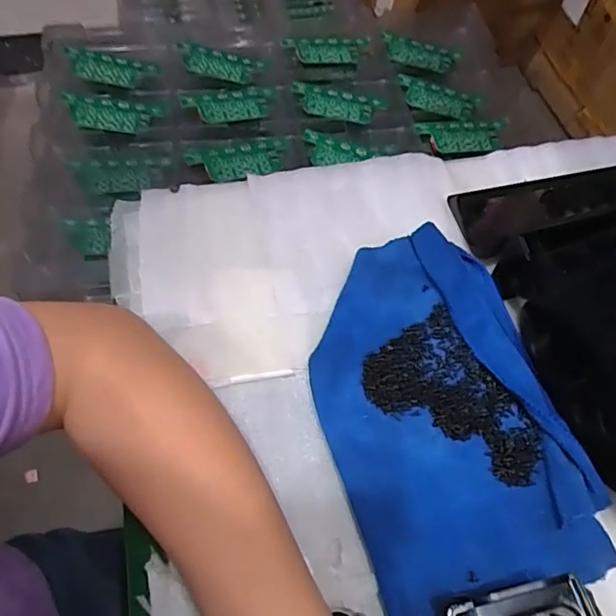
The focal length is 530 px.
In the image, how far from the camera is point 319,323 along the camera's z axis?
37.2 cm

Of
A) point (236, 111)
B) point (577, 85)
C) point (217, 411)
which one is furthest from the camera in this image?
point (577, 85)

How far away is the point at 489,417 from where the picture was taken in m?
0.344

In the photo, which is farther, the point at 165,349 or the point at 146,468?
the point at 165,349

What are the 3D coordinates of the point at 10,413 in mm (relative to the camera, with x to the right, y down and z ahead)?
(-143, 51, 255)

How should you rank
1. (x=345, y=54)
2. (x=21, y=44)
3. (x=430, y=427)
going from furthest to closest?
(x=21, y=44) > (x=345, y=54) > (x=430, y=427)

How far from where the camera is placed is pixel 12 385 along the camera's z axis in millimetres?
254

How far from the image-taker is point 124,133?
0.682m

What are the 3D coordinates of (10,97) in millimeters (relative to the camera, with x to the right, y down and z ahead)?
(-829, -588, 1476)

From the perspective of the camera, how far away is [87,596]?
41.7 centimetres

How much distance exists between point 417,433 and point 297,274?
0.456 ft

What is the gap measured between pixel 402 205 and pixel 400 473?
0.667 ft

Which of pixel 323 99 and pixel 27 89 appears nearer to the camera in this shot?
pixel 323 99

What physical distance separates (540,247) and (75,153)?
1.881 ft

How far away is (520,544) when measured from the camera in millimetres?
305

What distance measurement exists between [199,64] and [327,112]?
199 mm

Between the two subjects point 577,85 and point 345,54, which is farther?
point 577,85

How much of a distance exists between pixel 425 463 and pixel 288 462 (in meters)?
0.085

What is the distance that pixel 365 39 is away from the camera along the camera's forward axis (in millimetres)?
806

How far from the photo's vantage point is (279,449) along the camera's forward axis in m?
0.329

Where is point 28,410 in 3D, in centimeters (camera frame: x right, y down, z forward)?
(-13.8, 5.0, 26.0)

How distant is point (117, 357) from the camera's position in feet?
0.971

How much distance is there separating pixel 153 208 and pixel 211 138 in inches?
12.30
